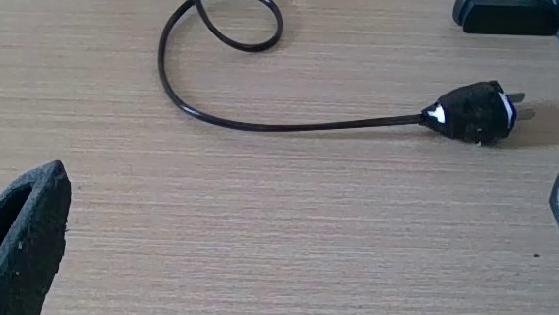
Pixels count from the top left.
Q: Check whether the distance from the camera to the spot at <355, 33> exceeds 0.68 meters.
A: No.
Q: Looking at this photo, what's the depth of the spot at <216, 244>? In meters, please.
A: About 0.301 meters.
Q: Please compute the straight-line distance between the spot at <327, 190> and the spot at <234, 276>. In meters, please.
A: About 0.071 meters.
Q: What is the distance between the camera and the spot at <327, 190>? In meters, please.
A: About 0.329 meters.
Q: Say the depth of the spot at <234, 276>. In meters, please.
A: About 0.290 meters.
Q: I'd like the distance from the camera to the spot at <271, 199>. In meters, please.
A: About 0.323 meters.
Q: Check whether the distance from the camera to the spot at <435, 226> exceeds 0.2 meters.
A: Yes.
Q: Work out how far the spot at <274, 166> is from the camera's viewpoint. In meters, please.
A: About 0.337 meters.
